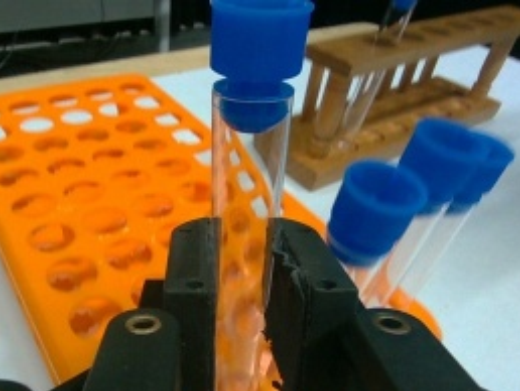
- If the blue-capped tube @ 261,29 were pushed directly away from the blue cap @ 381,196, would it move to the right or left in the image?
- left
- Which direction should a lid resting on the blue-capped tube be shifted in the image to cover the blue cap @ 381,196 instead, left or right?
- right
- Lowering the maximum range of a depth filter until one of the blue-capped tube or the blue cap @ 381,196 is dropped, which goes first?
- the blue cap
